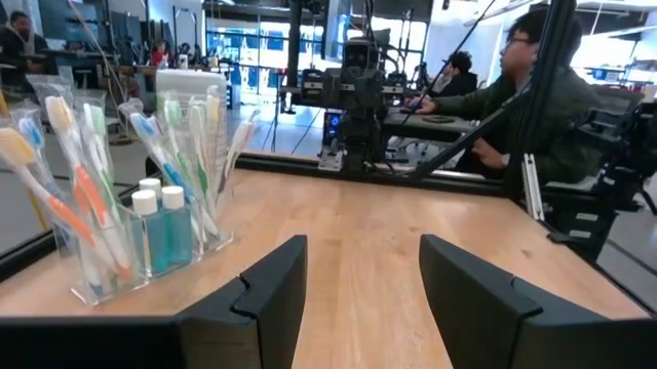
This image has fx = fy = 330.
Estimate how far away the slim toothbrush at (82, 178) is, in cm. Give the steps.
Physical size: about 18.2 cm
Opposite edges: (49, 97), (124, 277)
Size in the image = sqrt((124 - 49)^2 + (277 - 97)^2) = 195 px
Depth = focal length * physical size / size in the image = 330 * 18.2 / 195 = 30.8 cm
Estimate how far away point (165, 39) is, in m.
4.292
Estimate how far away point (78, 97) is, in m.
0.321
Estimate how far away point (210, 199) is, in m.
0.441
